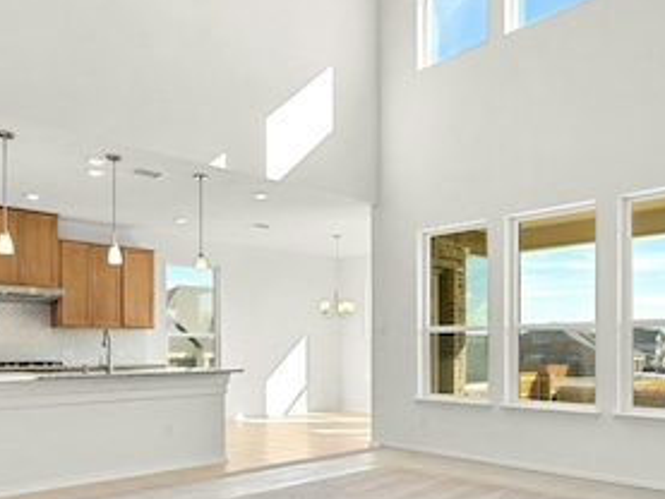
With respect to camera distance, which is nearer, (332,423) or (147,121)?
(147,121)

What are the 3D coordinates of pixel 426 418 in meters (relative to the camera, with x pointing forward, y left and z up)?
(6.85, -1.01, -1.83)

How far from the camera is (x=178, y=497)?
4857mm

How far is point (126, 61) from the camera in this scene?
226 inches

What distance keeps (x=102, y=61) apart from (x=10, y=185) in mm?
2299

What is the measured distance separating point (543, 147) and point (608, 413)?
97.1 inches

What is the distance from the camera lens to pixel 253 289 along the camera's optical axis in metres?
11.0

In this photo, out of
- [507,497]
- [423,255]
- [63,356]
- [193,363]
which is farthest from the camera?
[193,363]

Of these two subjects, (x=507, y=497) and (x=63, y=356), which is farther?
(x=63, y=356)

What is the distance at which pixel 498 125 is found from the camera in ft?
21.6

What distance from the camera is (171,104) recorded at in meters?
5.95

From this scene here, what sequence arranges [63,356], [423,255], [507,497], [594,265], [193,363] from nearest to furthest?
[507,497], [594,265], [423,255], [63,356], [193,363]

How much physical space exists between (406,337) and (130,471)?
3.13 meters

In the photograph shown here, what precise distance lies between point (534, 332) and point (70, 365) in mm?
5827

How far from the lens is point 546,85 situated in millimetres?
6217

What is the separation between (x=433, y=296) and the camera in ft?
23.5

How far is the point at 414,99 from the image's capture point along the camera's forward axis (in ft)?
24.4

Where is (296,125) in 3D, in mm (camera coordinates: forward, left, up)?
(6875, 334, 1175)

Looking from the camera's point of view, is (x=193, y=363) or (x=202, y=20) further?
(x=193, y=363)

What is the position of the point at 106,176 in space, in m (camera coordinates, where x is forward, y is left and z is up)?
(6.69, 2.15, 0.65)

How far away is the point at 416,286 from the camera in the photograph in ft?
23.4

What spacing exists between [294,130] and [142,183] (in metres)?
1.63

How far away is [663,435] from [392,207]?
3.74 metres
